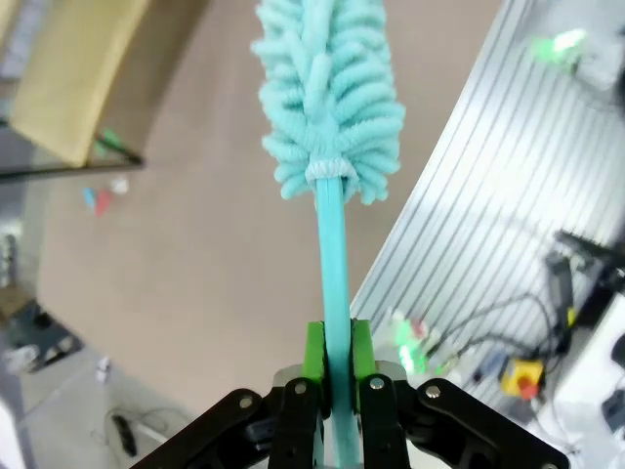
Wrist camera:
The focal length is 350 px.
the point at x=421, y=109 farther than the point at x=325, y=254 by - 34 cm
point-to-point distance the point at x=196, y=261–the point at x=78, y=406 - 223 cm
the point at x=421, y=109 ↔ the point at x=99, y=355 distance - 204 cm
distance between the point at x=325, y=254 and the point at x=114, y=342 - 66 cm
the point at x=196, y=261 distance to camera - 55 cm
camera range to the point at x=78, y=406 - 185 cm
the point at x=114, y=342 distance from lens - 61 cm
